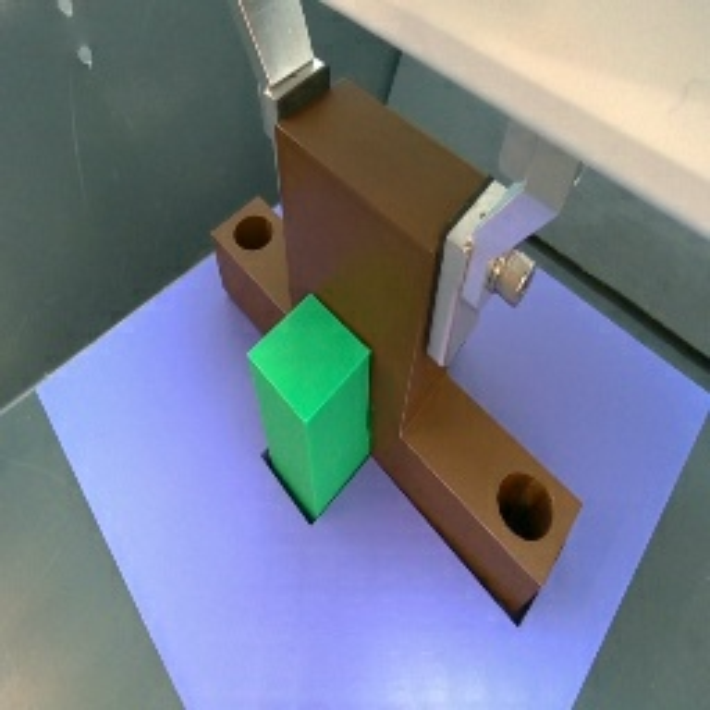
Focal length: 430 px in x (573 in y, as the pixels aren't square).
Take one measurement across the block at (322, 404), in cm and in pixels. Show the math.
Actual span ≈ 3.9 cm
Edges: (261, 418), (367, 395)
Apparent span = sqrt((367 - 261)^2 + (418 - 395)^2) = 108 px
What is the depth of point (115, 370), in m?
0.209
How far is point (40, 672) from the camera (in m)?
0.195
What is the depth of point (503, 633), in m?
0.154
